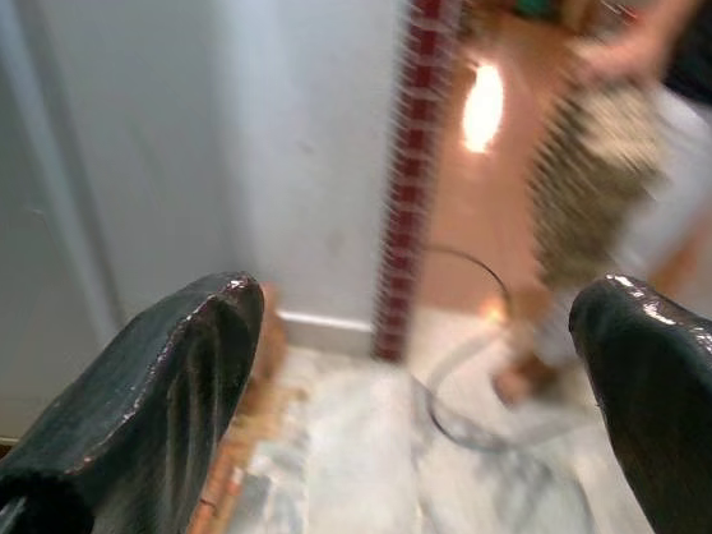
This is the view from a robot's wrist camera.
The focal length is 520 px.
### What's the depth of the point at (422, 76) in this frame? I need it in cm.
81.8

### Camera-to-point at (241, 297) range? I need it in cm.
9.4

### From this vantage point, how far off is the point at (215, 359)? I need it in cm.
8.2

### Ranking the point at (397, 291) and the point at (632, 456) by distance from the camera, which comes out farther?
point at (397, 291)

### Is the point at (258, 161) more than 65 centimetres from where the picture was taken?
yes

